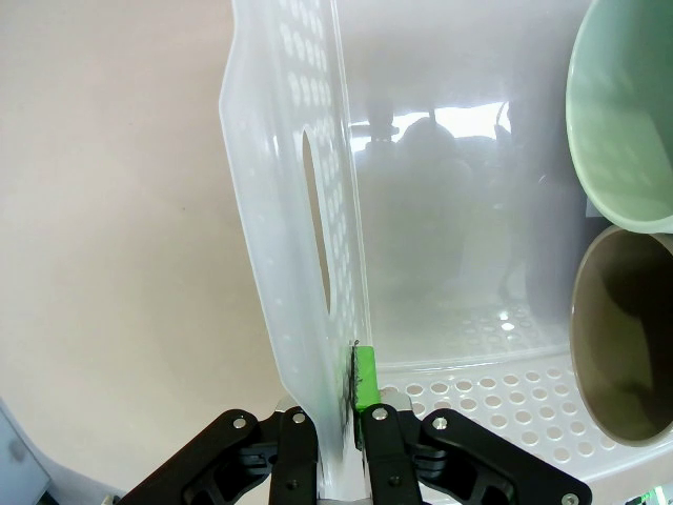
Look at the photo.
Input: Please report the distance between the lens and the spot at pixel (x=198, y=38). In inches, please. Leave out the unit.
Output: 5.7
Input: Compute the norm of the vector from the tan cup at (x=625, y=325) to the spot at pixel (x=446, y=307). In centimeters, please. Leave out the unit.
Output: 10.1
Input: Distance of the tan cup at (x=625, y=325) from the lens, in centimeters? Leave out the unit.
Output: 15.7
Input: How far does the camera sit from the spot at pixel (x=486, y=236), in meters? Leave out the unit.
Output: 0.180
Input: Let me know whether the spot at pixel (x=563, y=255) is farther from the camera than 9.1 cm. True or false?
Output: True
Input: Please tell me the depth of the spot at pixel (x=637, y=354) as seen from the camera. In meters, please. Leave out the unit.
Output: 0.155
